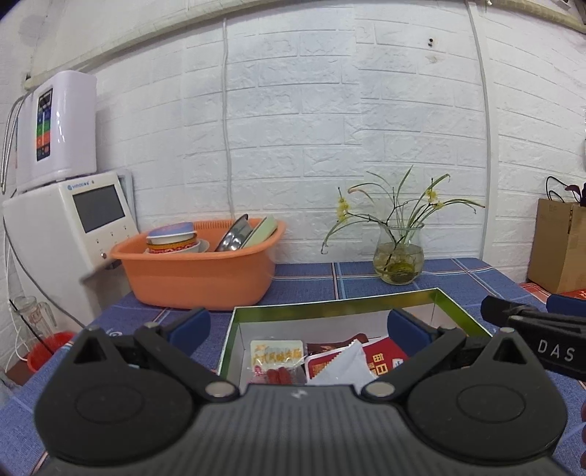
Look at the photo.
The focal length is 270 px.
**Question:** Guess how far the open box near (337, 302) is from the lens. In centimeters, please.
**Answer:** 33.6

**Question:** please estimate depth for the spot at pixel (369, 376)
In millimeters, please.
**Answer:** 195

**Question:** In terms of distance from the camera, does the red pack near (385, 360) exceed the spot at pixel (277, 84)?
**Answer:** No

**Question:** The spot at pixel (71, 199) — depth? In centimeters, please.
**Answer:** 43.6

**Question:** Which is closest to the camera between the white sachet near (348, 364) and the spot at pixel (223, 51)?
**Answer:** white sachet near (348, 364)

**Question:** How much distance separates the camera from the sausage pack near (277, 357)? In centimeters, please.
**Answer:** 25.1

